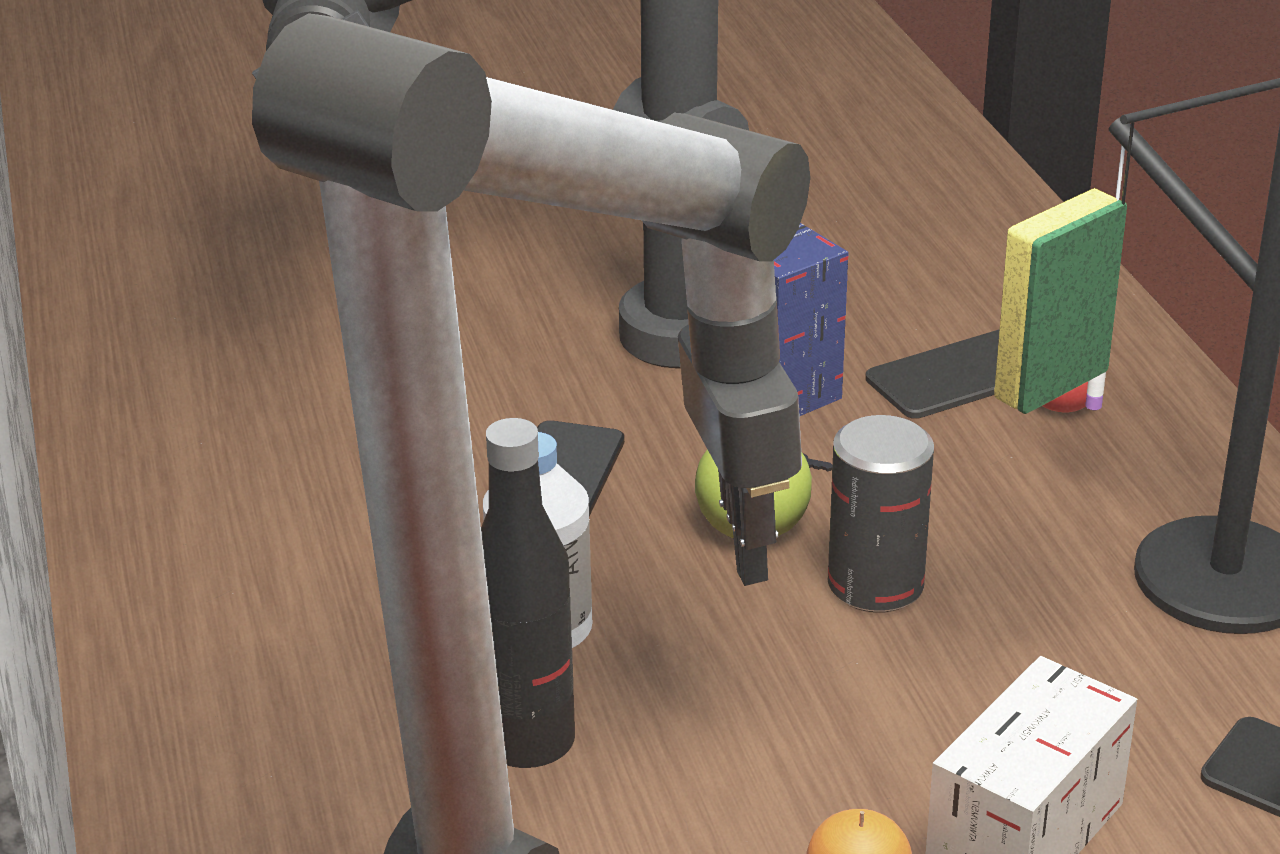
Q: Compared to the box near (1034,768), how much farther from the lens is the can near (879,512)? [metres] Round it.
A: 0.2 m
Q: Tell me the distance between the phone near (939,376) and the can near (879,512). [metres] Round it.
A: 0.3 m
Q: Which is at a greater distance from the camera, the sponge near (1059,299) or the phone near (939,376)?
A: the phone
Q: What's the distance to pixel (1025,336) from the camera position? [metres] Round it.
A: 1.3 m
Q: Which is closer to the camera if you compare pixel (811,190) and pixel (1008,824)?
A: pixel (1008,824)
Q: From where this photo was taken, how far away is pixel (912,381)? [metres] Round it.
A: 1.8 m
